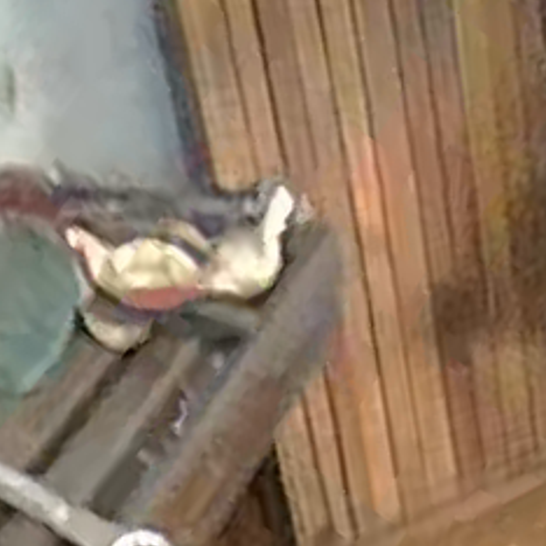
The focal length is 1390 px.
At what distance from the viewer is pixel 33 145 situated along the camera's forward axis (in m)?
1.701

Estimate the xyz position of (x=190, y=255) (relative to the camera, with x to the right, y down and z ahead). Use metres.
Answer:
(-0.049, -0.011, 0.824)

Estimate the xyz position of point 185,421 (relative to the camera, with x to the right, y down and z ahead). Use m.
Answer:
(-0.048, 0.082, 0.781)

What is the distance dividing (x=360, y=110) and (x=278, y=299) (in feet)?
2.638

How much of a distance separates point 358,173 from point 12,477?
1.013 metres

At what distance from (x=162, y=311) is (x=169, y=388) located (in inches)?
1.65

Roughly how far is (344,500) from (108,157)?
0.521m

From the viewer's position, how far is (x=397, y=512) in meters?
1.840

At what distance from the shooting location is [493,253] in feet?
5.884

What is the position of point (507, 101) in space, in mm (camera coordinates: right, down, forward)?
(290, -212, 1699)

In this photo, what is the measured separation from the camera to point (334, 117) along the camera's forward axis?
1616 mm

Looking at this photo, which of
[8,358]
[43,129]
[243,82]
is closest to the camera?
[8,358]

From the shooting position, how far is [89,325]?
2.507ft

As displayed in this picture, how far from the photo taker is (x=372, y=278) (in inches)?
68.79

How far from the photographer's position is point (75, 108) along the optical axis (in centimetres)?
170.8

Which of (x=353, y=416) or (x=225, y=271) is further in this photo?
(x=353, y=416)

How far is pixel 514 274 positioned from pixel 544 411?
0.216 metres

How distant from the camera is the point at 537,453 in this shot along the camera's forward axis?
6.270ft

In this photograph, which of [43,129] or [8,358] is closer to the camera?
[8,358]

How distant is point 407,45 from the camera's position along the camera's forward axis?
1.624 m

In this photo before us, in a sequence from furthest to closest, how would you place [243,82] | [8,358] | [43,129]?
[43,129]
[243,82]
[8,358]

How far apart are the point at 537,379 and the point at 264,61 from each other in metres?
0.624
